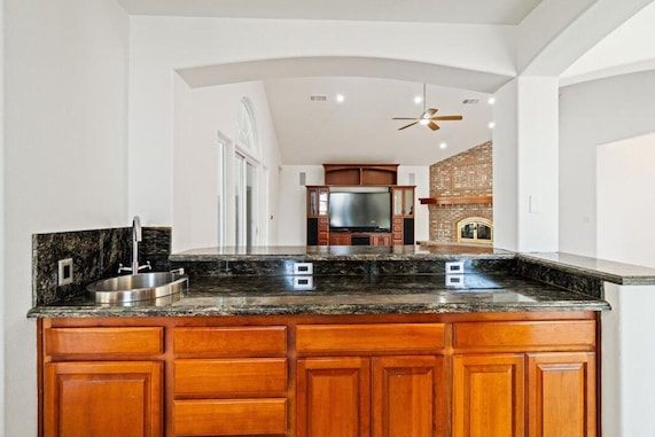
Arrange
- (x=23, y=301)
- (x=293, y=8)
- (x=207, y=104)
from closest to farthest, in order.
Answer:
(x=23, y=301) < (x=293, y=8) < (x=207, y=104)

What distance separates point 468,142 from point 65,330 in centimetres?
881

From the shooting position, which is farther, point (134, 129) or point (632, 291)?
point (134, 129)

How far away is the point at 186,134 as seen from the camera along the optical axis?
2.59 meters

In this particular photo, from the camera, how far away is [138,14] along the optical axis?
2.30 meters

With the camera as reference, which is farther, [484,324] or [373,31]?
[373,31]

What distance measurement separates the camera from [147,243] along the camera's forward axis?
7.68ft

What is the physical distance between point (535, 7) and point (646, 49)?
1.10 meters

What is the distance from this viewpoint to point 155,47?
7.64ft

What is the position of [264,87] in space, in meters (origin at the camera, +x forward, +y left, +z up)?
(6.50, 1.10, 2.30)

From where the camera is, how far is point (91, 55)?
1.97m

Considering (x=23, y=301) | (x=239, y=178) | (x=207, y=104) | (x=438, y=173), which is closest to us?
(x=23, y=301)

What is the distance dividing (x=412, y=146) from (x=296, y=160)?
2.90m

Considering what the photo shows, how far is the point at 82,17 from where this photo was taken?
1885 mm

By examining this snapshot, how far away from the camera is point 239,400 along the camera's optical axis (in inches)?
65.8

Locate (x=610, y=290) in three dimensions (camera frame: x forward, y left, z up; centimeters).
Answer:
(165, -129, -33)

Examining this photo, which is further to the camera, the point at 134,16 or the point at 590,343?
the point at 134,16

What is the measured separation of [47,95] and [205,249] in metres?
1.28

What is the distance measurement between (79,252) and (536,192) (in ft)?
8.71

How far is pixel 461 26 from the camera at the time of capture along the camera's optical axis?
2327 millimetres

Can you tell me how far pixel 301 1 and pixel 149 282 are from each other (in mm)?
1849

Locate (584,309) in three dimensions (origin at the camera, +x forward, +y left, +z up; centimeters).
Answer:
(168, -118, -42)

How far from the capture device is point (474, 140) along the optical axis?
8.75 m
